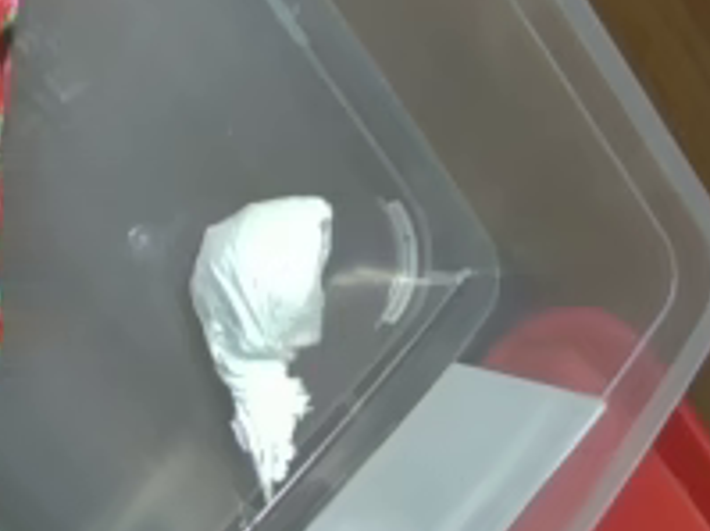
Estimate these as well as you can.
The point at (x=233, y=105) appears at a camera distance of 13.8 inches.
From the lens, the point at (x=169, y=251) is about 13.3 inches away.
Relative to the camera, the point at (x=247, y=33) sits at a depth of 13.9 inches.
